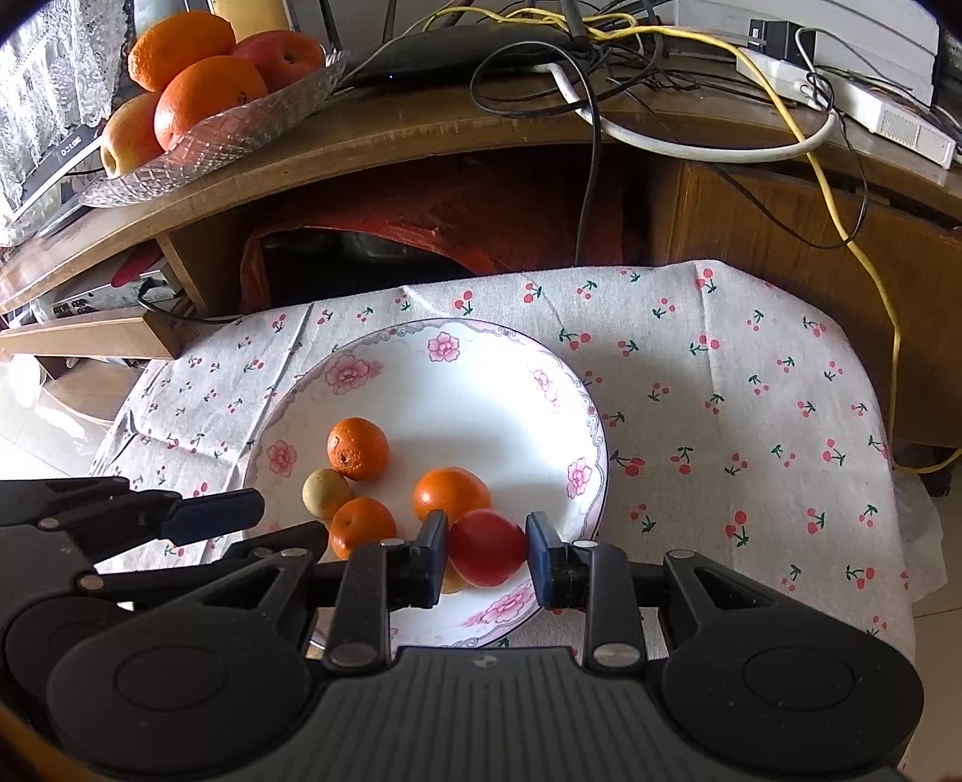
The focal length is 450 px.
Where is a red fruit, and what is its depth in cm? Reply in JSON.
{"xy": [487, 548], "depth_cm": 13.2}
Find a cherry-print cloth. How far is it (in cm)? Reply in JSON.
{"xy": [722, 421], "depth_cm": 22.2}
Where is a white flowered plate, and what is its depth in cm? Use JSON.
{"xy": [457, 409], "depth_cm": 24.9}
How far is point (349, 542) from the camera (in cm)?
19.2
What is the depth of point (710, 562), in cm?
8.3
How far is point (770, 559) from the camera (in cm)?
17.6
